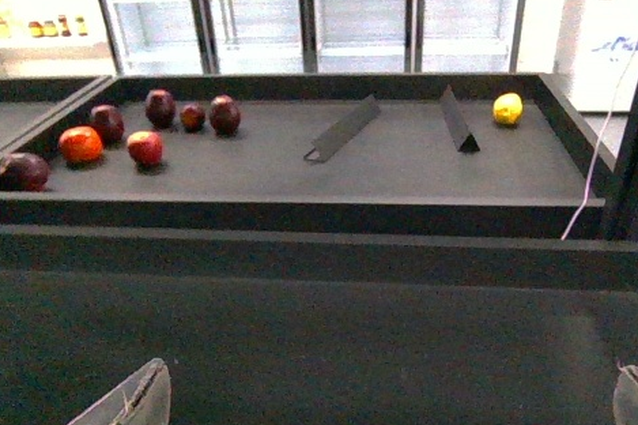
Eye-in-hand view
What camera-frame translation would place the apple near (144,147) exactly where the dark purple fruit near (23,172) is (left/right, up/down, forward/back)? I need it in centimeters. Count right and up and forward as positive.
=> -19.0, -7.0, -11.5
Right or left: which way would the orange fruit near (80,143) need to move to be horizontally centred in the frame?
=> right
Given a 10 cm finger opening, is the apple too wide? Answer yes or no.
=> no
